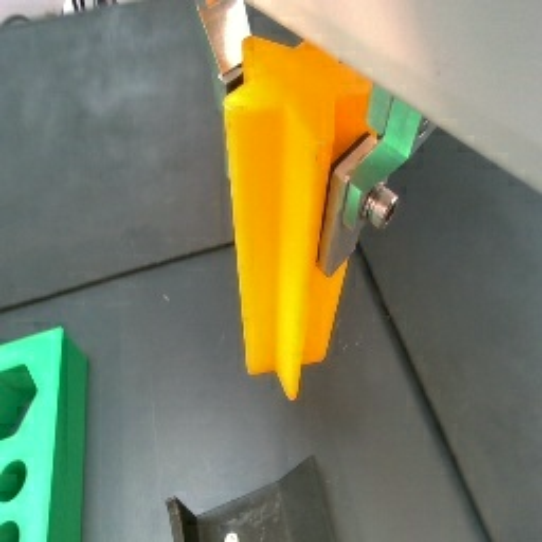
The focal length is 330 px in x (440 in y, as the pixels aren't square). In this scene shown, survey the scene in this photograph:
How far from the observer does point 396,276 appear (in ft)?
1.119

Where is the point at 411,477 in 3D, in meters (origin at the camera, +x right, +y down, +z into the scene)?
(0.125, 0.130, 0.279)

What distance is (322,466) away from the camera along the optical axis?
0.937 feet

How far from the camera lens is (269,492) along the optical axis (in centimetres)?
27.2

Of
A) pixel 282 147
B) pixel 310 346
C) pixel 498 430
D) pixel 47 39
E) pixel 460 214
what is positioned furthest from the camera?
pixel 47 39

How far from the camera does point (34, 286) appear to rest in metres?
0.364

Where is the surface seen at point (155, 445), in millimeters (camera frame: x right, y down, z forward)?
(-98, 117, 298)

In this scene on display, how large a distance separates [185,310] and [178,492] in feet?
0.448

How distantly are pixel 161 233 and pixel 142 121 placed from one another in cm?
9.3

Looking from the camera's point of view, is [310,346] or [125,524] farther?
[125,524]

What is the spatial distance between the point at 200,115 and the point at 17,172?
0.638ft

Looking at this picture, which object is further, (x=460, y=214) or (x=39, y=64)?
(x=39, y=64)

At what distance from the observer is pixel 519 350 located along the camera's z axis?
259mm

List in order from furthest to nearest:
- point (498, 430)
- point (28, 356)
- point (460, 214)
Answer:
point (460, 214) > point (28, 356) > point (498, 430)

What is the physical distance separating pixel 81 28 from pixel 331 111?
335 mm

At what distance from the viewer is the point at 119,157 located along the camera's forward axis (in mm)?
356

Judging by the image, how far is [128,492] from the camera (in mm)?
281

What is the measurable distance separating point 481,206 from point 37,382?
1.322 feet

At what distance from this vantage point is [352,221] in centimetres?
12.2

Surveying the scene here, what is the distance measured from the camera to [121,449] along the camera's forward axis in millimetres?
297

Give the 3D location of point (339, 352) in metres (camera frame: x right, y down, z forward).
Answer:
(0.075, 0.060, 0.333)

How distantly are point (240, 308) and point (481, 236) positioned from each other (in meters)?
0.235

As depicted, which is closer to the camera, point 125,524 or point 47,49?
point 125,524
